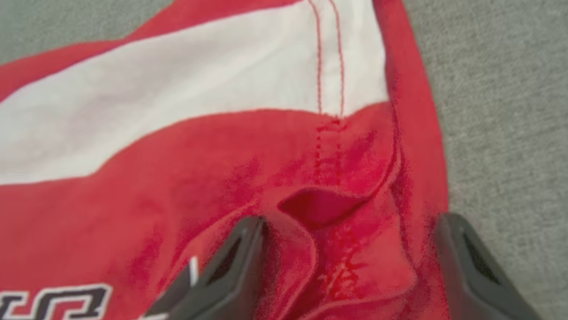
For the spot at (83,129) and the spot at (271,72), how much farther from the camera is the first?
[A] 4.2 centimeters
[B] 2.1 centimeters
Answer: [B]
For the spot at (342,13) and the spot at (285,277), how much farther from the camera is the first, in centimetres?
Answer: 2.0 centimeters
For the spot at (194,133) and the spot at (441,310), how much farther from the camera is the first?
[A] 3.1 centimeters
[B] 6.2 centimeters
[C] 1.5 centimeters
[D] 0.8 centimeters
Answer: [A]
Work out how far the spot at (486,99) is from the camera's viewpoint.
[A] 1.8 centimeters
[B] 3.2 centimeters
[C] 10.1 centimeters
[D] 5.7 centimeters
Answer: [C]
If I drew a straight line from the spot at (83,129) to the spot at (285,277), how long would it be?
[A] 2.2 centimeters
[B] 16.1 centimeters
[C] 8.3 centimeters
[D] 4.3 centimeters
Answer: [C]
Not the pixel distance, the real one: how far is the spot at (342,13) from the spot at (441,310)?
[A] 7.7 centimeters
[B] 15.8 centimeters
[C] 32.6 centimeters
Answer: [A]
